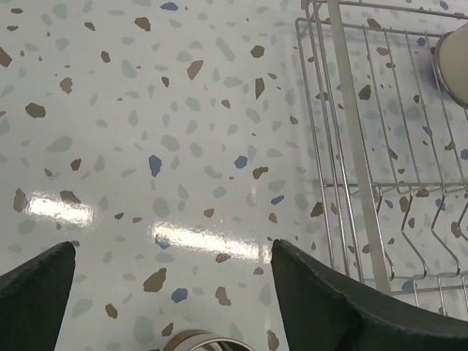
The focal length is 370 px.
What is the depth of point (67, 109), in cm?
35.1
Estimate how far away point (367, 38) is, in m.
0.455
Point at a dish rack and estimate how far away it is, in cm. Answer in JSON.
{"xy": [400, 153], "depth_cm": 42.5}
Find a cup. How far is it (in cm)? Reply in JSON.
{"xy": [462, 50], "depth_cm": 40.7}
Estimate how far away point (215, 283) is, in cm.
34.2
